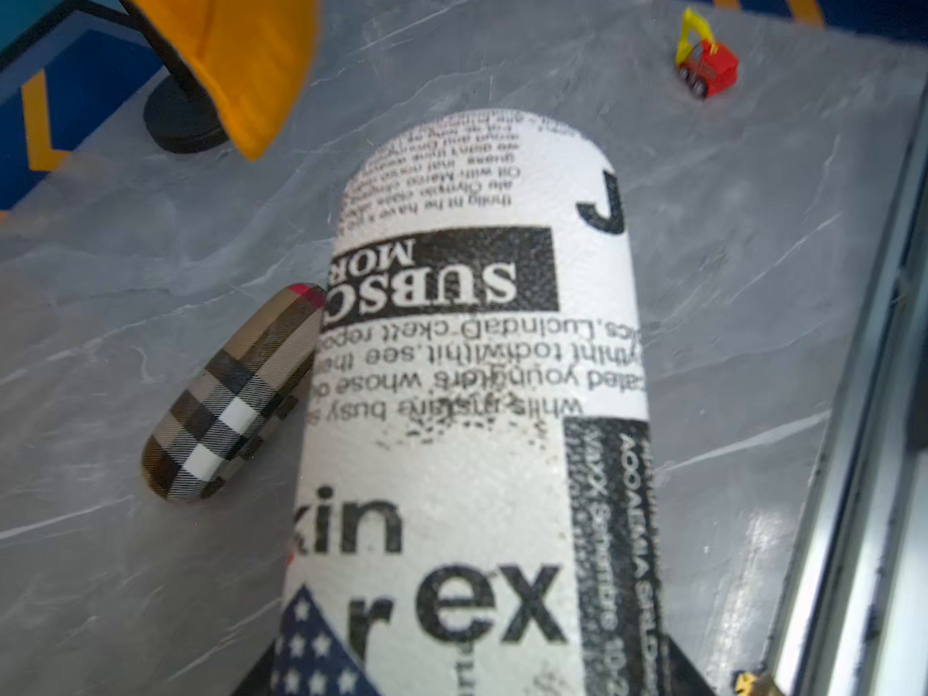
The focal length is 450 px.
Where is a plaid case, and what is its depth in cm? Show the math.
Position in the image: (235, 396)
Edges: (208, 362), (276, 425)
Apparent span = sqrt((276 - 208)^2 + (425 - 362)^2) = 93 px
Actual span ≈ 6.1 cm
Distance from the camera = focal length * actual span / apparent span = 450 * 6.1 / 93 = 29.5 cm
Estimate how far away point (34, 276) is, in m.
0.404
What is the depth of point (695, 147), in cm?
38.4
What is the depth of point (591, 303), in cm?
8.4
